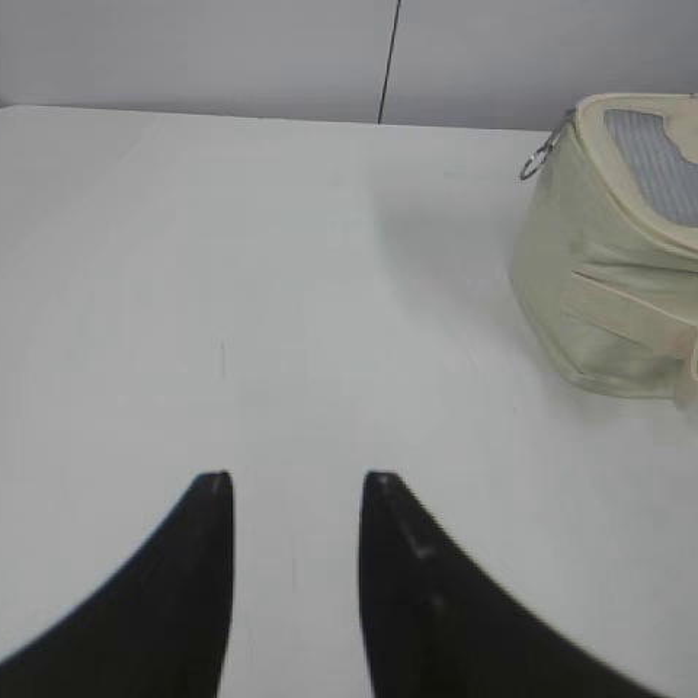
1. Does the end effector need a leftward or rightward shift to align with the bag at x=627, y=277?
Right
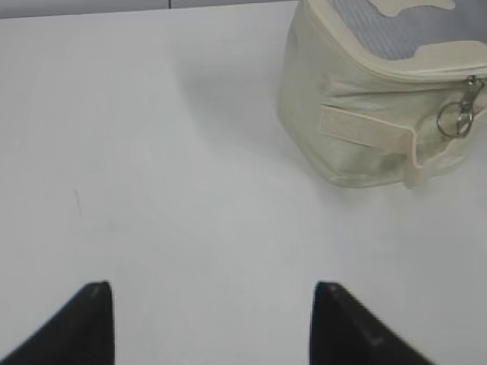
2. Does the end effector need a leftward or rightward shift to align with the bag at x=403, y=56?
Right
